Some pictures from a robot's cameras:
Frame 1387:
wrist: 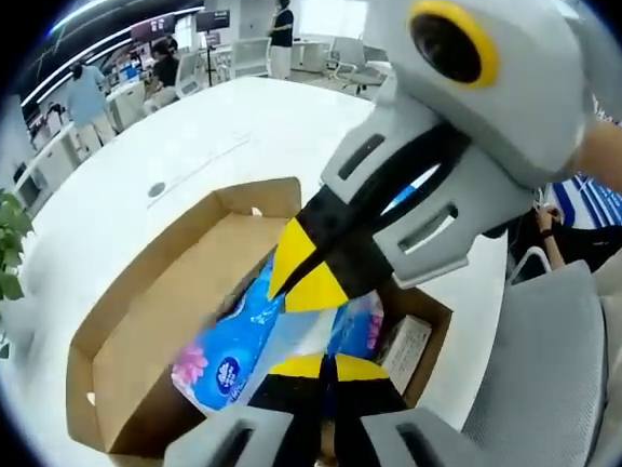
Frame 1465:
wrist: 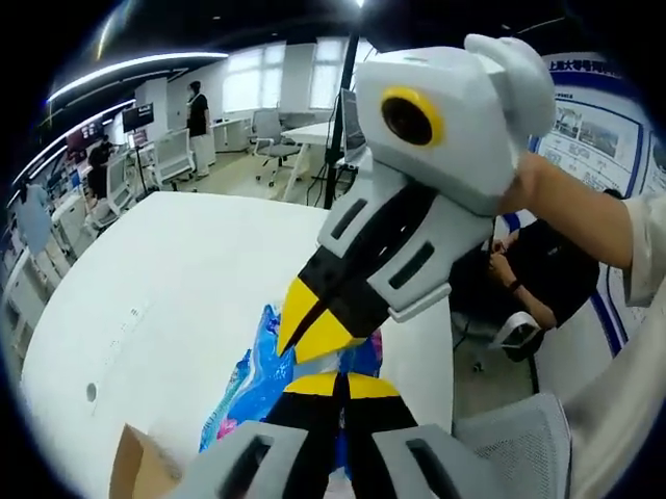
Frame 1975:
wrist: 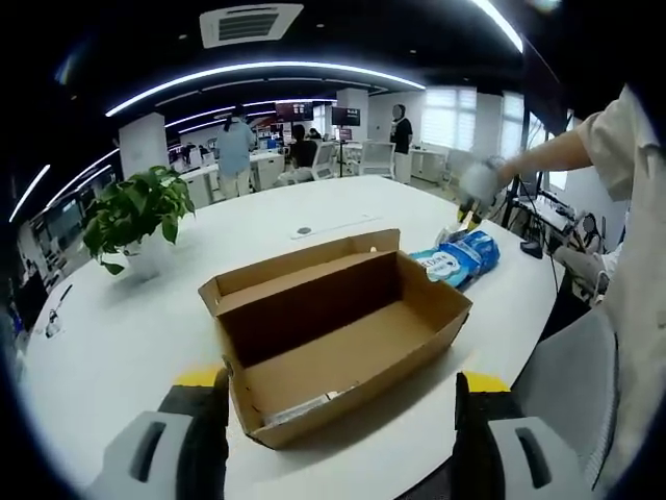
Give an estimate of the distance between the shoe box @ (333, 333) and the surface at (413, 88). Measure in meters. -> 5.970
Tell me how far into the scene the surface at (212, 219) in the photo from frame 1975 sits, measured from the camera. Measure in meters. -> 0.738
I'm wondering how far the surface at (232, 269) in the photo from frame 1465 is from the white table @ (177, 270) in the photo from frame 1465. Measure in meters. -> 0.142
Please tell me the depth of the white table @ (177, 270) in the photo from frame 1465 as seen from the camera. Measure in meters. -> 0.382
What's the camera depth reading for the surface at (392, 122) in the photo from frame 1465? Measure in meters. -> 0.067
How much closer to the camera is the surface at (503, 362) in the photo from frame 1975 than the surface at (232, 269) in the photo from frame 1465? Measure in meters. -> 0.149
